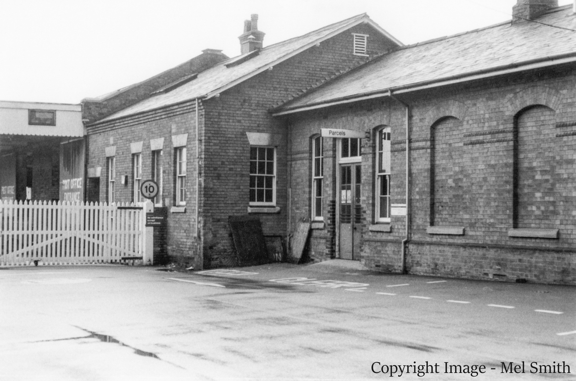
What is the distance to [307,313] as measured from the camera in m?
10.4

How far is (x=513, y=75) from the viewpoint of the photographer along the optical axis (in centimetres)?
1485

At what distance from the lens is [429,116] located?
16641 mm

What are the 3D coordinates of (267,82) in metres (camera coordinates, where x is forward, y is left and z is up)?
(21.22, 0.58, 3.05)

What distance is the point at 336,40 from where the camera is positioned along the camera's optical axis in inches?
882

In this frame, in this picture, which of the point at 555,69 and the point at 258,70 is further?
the point at 258,70

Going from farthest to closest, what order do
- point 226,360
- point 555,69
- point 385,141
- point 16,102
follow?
point 16,102 → point 385,141 → point 555,69 → point 226,360

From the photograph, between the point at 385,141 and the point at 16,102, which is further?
the point at 16,102

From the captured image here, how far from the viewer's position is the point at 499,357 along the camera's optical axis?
7.36m

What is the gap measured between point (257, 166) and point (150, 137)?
4.39m

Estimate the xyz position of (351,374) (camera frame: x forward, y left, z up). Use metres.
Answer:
(6.60, -0.56, -1.62)

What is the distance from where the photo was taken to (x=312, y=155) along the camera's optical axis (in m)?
20.7

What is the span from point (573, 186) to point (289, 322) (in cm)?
706

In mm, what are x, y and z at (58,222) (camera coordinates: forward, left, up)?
(19984, 6140, -847)

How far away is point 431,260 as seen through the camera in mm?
16469

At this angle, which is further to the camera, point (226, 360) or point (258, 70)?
point (258, 70)

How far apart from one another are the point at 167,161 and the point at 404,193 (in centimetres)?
824

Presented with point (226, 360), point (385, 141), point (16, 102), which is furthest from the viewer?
point (16, 102)

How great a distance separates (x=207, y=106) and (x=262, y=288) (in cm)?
747

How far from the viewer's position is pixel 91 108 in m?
28.0

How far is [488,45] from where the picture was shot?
17.5 metres

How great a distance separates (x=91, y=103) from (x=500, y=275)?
713 inches

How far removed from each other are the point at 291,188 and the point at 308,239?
170 centimetres
